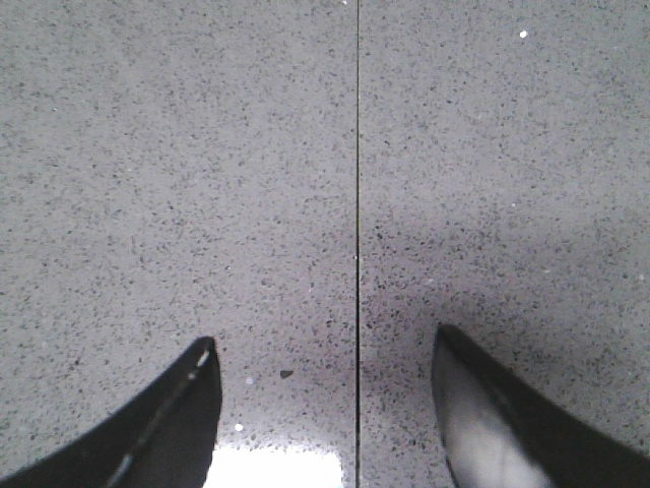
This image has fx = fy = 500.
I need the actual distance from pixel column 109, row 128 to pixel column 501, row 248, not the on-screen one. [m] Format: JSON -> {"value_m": 0.266}
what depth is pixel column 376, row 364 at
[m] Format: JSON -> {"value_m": 0.289}
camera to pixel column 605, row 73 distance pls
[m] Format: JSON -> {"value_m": 0.330}
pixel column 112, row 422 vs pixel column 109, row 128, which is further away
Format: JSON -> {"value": "pixel column 109, row 128"}
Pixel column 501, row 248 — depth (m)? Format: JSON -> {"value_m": 0.302}
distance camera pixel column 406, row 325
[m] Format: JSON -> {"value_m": 0.293}
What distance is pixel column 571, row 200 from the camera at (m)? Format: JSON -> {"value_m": 0.308}
